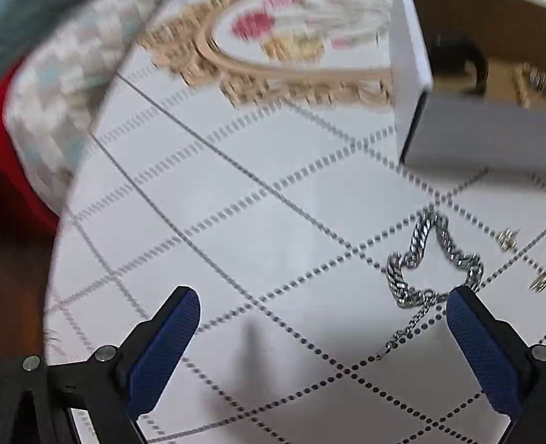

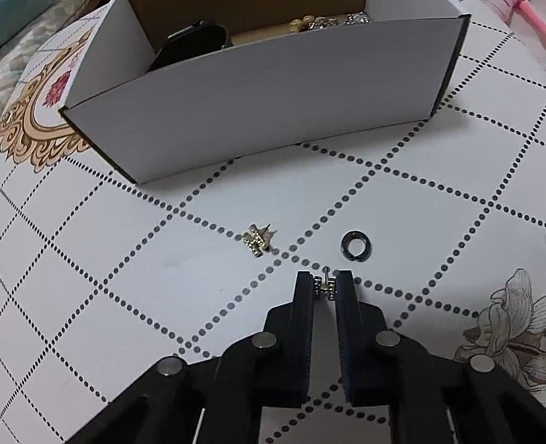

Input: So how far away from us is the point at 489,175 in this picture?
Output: About 12.9 cm.
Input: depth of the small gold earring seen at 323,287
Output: About 12.7 cm.
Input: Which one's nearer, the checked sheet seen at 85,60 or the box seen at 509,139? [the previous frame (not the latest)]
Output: The box.
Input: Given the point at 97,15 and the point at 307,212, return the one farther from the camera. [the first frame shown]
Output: The point at 97,15.
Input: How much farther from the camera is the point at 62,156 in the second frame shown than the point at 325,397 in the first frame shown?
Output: 4.7 cm.
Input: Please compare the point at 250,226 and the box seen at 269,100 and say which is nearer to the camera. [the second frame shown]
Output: The box seen at 269,100.
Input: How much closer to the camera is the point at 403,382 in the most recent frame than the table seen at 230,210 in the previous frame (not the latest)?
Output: 12.6 cm.
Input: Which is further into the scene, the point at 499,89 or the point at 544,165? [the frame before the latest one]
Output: The point at 499,89.
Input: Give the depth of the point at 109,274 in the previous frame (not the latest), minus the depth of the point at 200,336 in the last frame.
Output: 5.9 cm.
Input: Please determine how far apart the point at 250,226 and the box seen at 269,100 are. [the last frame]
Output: About 5.8 cm.
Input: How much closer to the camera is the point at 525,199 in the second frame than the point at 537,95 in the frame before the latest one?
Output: 4.1 cm.
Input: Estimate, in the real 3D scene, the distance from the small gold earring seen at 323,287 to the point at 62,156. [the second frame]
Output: About 20.9 cm.
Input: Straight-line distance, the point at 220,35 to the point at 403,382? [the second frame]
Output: About 20.2 cm.
